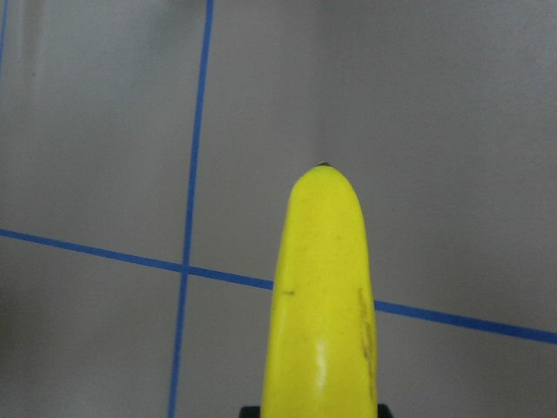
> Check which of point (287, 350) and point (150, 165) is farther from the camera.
Point (150, 165).
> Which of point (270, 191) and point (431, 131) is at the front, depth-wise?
Point (431, 131).
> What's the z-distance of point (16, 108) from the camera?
Roughly 62.6 cm.
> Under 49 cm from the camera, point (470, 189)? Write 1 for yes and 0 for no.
1
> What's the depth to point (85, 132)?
Roughly 56.7 cm.
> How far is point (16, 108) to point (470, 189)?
Roughly 65.4 cm.
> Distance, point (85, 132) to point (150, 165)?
Roughly 12.7 cm.
